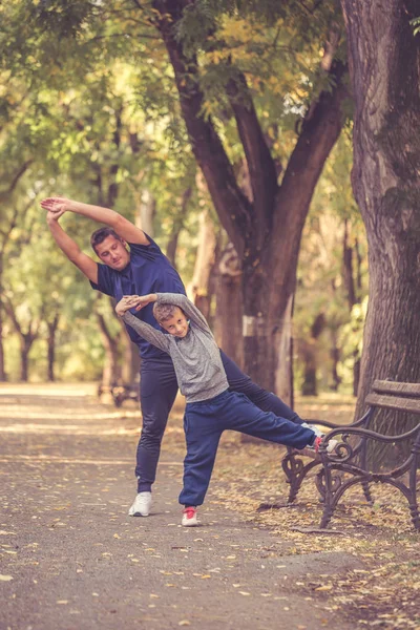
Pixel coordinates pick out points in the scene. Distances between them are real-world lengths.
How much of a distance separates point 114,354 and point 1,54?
2361 centimetres

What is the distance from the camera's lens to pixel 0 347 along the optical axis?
5012cm

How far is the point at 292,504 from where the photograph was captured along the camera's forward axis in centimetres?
884

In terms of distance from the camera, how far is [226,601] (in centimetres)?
546

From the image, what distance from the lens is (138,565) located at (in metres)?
6.32

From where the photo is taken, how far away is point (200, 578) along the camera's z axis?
600 cm

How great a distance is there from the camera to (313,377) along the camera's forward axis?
1449 inches

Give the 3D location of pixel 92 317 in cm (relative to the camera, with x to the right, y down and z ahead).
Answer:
(-463, 10, 4462)

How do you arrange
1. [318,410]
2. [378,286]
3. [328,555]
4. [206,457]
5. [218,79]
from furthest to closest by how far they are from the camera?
[318,410] > [218,79] > [378,286] > [206,457] > [328,555]

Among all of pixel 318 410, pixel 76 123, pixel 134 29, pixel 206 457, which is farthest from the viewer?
pixel 318 410

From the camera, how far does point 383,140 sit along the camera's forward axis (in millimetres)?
10266

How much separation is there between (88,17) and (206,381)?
7.90 metres

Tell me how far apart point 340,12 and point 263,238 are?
135 inches

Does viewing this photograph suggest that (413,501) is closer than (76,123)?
Yes

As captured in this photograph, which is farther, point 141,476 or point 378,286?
point 378,286

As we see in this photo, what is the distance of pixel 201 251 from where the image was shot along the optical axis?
22.9m

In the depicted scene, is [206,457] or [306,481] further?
[306,481]

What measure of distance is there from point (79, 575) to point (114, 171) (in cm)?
2422

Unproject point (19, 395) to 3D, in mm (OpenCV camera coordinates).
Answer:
(-6330, 2668, 37469)

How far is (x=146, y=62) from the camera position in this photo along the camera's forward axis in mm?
17969

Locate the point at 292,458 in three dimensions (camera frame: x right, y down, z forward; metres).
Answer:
(0.65, 1.14, 8.95)

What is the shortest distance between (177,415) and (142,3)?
10.7 meters

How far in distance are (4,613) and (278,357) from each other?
1036 centimetres
